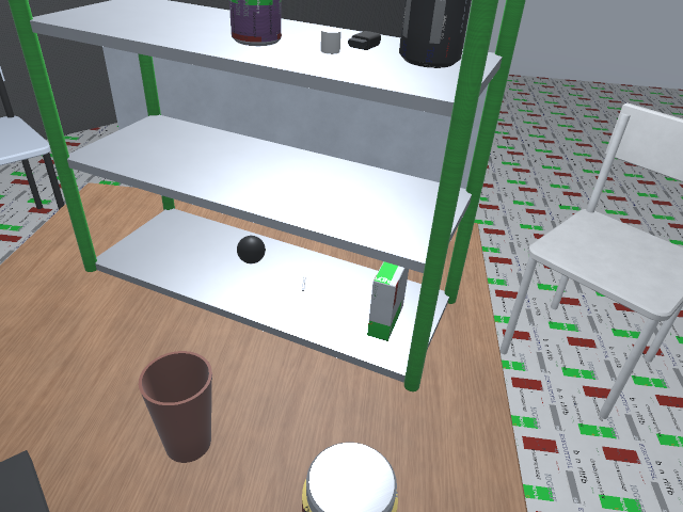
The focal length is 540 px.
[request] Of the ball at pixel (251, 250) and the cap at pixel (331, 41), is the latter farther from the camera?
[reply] No
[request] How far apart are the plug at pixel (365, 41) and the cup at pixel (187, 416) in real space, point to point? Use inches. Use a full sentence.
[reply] The straight-line distance between the plug at pixel (365, 41) and the cup at pixel (187, 416) is 16.4 inches.
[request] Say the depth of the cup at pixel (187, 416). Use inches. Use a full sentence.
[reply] In camera coordinates, the cup at pixel (187, 416) has a depth of 19.8 inches.
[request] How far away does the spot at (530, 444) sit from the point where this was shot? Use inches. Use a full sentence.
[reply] Looking through the camera, the spot at (530, 444) is about 65.2 inches away.
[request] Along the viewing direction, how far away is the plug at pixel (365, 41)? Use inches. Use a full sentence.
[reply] The photo places the plug at pixel (365, 41) at a depth of 22.0 inches.
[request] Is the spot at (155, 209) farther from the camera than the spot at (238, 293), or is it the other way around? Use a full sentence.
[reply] Measured from the camera, the farther of the spot at (155, 209) and the spot at (238, 293) is the spot at (155, 209).
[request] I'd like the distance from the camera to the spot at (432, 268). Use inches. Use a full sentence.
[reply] The spot at (432, 268) is at a depth of 21.1 inches.
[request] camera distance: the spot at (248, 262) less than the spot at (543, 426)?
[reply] Yes
